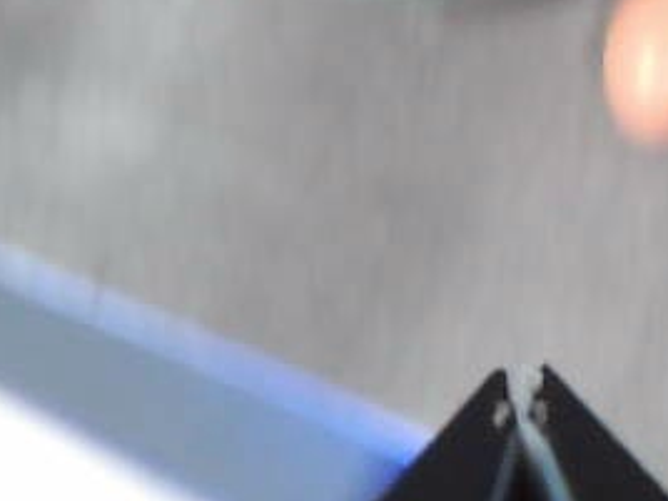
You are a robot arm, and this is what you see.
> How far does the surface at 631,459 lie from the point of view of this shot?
That's 0.102 metres.
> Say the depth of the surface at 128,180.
Maybe 0.486 metres.
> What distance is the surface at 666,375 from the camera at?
Maybe 0.348 metres.
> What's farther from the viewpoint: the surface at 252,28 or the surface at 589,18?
The surface at 252,28, it's more distant.
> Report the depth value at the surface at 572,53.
It's roughly 0.400 metres from the lens.
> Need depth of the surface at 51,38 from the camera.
Approximately 0.535 metres.
